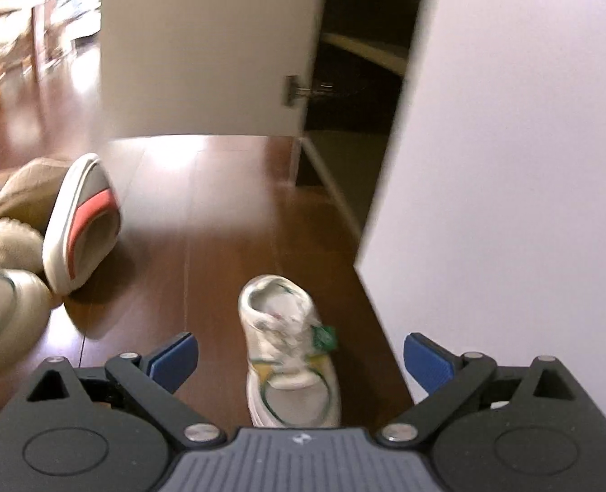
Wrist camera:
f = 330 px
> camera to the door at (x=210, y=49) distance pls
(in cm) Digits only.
52.4
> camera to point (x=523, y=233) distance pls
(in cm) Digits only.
15.9
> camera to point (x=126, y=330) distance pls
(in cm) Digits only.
40.0
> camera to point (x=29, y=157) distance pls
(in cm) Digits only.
73.3
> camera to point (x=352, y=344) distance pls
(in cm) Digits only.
44.4
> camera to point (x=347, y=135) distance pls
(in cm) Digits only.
67.4
